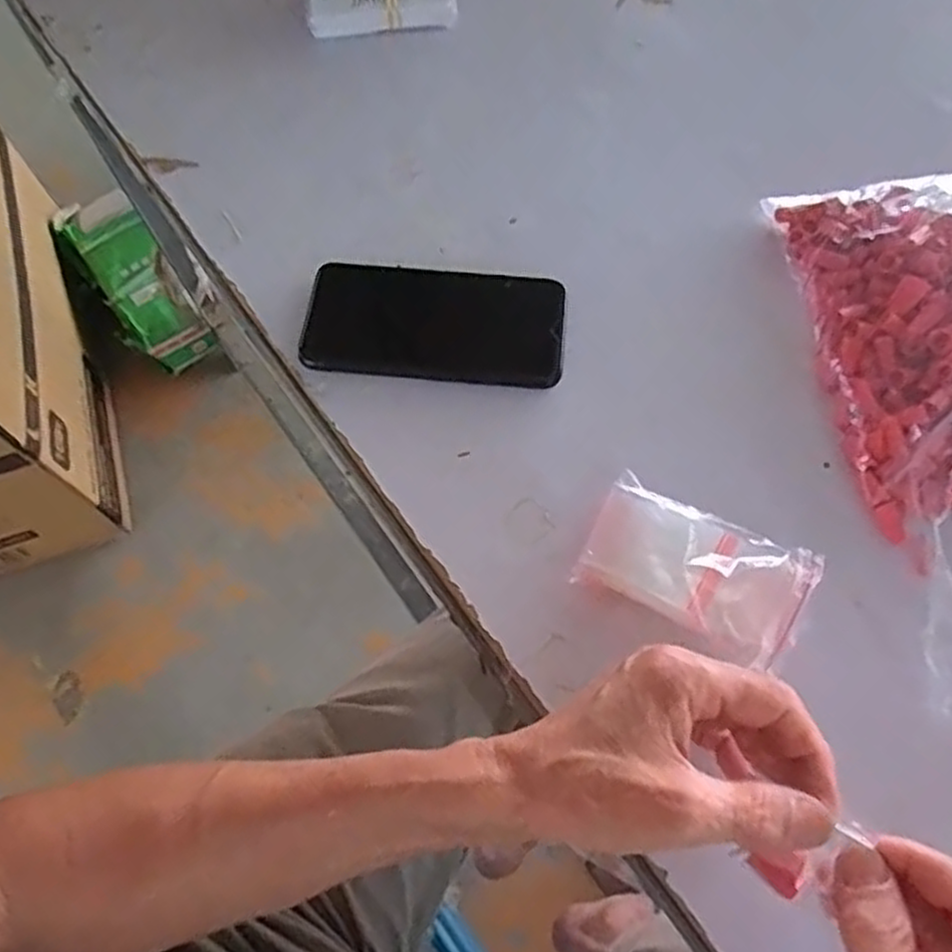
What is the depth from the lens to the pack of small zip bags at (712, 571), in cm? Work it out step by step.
Opposite edges: (592, 527), (798, 619)
Actual size across the view ≈ 11.6 cm
Apparent size = √((798 - 592)² + (619 - 527)²) = 226 px
Focal length ≈ 770 px
Depth = focal length · actual size / apparent size = 770 · 11.6 / 226 = 39.5 cm
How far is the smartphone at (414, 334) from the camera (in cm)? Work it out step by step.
Opposite edges: (306, 315), (563, 335)
Actual size across the view ≈ 15.8 cm
Apparent size = √((563 - 306)² + (335 - 315)²) = 258 px
Depth = focal length · actual size / apparent size = 770 · 15.8 / 258 = 47.2 cm
